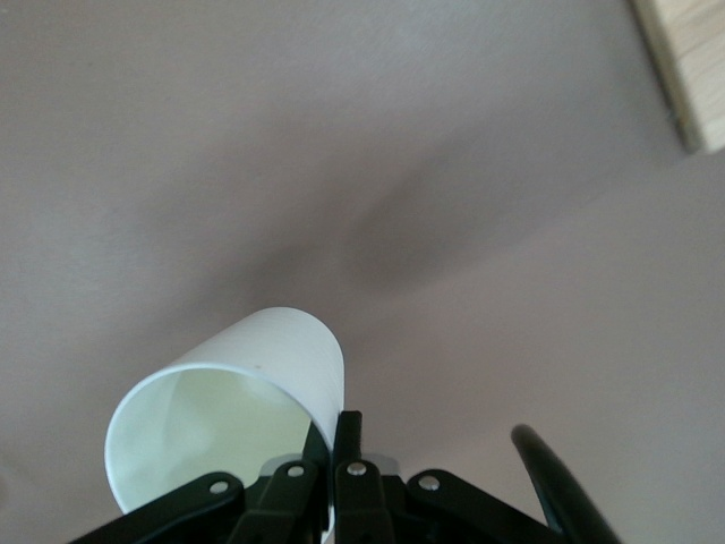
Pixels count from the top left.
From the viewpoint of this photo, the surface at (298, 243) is 26.8 cm away.
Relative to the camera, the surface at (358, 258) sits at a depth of 27.1 cm.
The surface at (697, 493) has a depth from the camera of 34.4 cm.
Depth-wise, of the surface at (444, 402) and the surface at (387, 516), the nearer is the surface at (387, 516).
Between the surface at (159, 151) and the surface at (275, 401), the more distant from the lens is the surface at (159, 151).
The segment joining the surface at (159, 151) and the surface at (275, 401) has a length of 15.5 cm.
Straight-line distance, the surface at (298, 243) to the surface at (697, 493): 36.7 cm.
